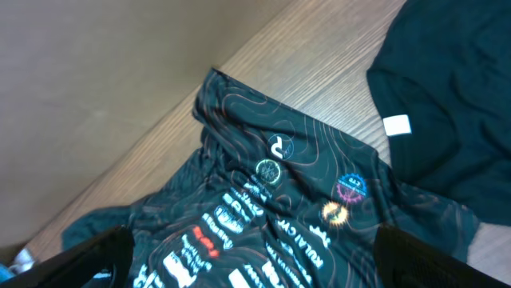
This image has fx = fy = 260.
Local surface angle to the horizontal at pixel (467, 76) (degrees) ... 4 deg
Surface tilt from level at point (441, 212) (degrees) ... 20 deg
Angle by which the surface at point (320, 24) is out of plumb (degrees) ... 90 deg
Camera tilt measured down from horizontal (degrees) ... 68 deg
